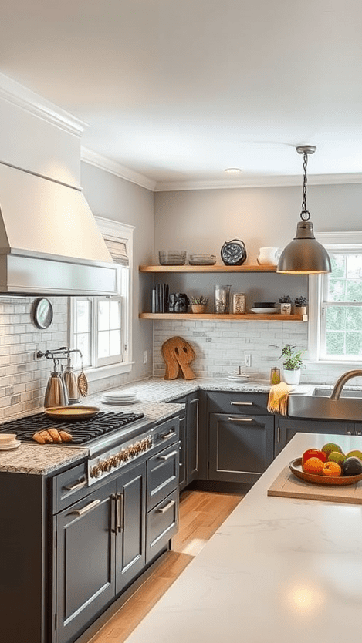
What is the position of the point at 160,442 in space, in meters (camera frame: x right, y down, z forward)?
(-0.12, 0.72, 4.35)

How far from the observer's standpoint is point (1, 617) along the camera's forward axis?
9.90ft

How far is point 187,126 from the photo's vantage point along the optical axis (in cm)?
443

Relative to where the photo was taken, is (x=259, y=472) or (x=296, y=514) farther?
(x=259, y=472)

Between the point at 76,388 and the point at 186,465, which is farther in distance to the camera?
the point at 186,465

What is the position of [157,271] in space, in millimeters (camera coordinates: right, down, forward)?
(-208, -440, 6336)

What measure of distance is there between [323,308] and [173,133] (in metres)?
2.35

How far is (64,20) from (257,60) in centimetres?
90

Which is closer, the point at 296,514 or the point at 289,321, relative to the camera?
the point at 296,514

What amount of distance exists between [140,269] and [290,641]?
5.06 m

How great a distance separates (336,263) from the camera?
6.27 m

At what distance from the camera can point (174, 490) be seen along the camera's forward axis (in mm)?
4648

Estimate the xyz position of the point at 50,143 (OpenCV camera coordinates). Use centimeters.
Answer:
(-70, -96, 392)

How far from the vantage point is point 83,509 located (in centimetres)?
328

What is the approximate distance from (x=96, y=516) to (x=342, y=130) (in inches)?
108

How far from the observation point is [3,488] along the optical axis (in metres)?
3.01

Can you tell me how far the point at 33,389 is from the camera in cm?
443

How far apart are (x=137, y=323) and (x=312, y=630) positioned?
4.93m

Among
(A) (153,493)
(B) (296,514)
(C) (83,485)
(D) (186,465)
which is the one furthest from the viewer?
(D) (186,465)

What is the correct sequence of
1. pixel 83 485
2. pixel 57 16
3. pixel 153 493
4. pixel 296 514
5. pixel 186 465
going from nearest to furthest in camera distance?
pixel 296 514 < pixel 57 16 < pixel 83 485 < pixel 153 493 < pixel 186 465

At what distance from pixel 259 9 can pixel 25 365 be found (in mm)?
2491

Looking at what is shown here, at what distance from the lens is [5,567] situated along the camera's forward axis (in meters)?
3.02

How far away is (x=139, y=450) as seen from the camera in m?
3.95
